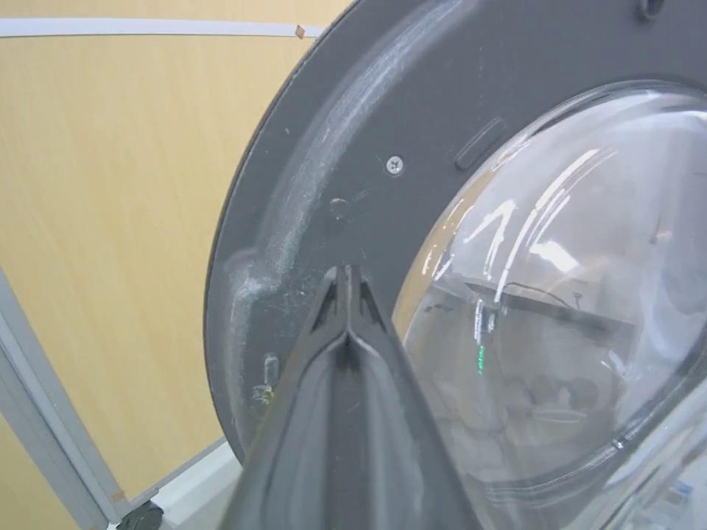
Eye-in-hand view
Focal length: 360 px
(1) Is a wood panel wall visible? Reply YES or NO.
Solution: YES
